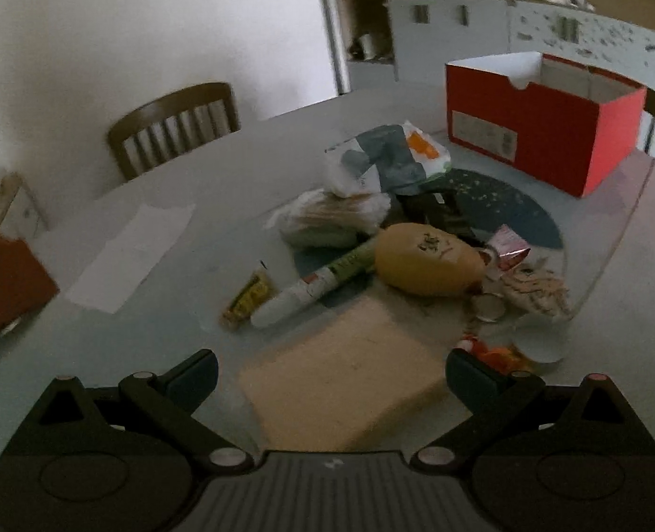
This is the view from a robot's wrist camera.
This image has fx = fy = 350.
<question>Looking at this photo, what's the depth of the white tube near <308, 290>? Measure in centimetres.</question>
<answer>25.1 cm</answer>
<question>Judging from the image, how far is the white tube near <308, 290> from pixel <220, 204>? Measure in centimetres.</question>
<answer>20.5 cm</answer>
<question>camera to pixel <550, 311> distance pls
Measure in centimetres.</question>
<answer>18.5 cm</answer>
